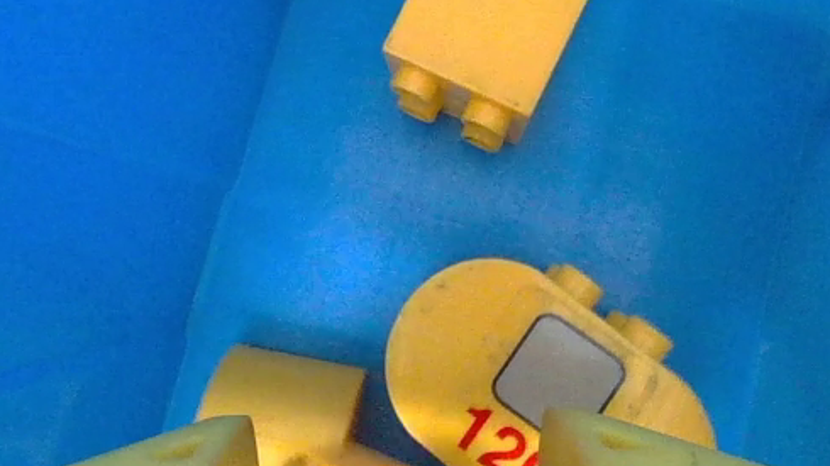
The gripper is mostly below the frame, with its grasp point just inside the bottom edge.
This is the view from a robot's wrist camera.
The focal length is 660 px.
Specify the displacement of the fingertips to the yellow block located at (493, 7), resolved along the gripper's left-right, up-down and forward-back axes. [cm]
1.9 cm to the right, 5.0 cm up, 5.9 cm forward
